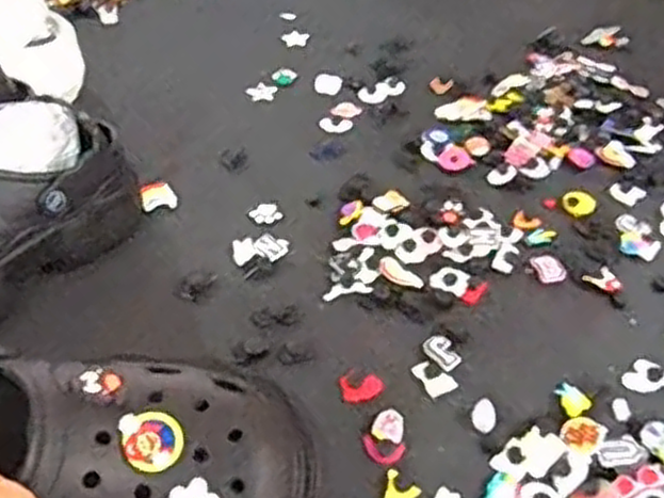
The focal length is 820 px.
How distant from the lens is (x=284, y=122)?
0.767 metres

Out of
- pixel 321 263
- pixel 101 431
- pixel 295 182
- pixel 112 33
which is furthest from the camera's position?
pixel 112 33

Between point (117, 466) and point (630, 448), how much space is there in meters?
0.298

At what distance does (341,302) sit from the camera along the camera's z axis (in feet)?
1.955

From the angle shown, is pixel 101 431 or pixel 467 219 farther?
pixel 467 219

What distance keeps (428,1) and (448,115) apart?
223 mm

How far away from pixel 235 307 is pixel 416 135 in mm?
258

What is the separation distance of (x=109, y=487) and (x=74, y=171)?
256mm

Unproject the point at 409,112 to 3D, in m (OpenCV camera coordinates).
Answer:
(0.074, -0.130, 0.771)

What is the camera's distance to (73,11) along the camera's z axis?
90.2cm

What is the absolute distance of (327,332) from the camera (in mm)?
577

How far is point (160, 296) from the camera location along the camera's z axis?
23.26 inches

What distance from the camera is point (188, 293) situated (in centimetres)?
59.3

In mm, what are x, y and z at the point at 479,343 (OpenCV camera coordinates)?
(101, 65, 567)

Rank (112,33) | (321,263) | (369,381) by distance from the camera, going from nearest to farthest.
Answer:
1. (369,381)
2. (321,263)
3. (112,33)

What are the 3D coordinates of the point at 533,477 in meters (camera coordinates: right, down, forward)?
(0.119, 0.134, 0.490)

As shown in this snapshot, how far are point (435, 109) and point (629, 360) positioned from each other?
32.2 cm

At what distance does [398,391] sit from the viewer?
538mm

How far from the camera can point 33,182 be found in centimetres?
55.1

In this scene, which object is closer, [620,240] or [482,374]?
[482,374]

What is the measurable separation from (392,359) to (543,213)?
0.204 m

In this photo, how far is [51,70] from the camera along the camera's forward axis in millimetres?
739

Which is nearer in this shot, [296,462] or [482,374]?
[296,462]
